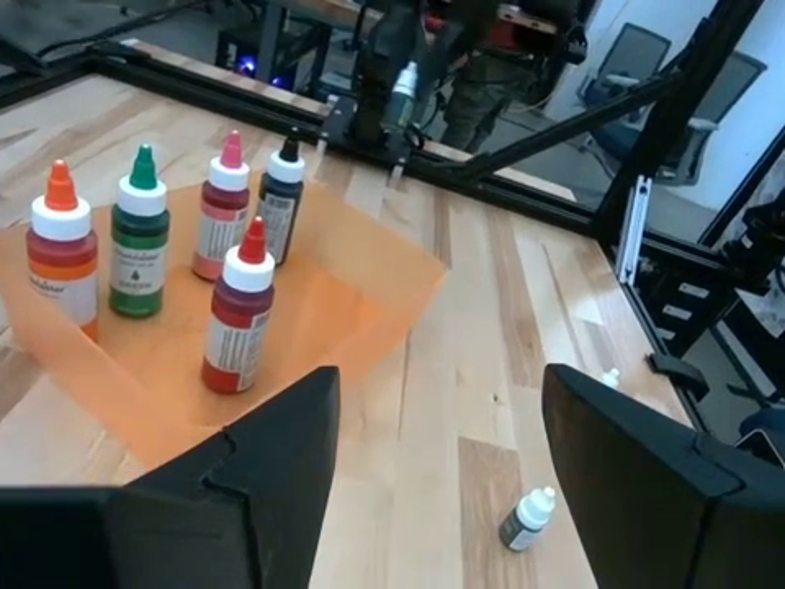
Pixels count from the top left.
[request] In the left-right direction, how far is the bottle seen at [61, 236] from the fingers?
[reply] 19.1 centimeters to the left.
